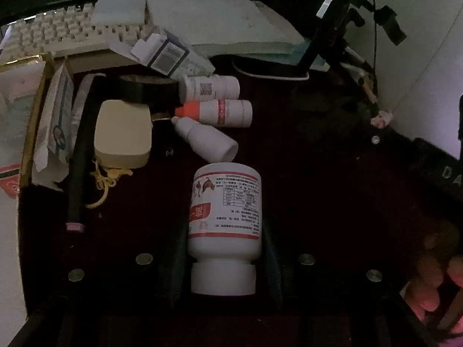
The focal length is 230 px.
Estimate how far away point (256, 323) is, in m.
0.124
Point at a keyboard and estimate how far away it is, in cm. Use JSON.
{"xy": [65, 31], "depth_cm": 21.7}
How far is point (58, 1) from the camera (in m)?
0.215
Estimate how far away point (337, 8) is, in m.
0.205
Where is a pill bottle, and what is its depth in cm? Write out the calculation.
Position in the image: (225, 214)
Edge pixels: (188, 228), (261, 229)
Apparent size = √((261 - 188)² + (229 - 228)²) = 73 px
Physical size ≈ 3.2 cm
Depth = focal length · physical size / apparent size = 230 · 3.2 / 73 = 10.1 cm
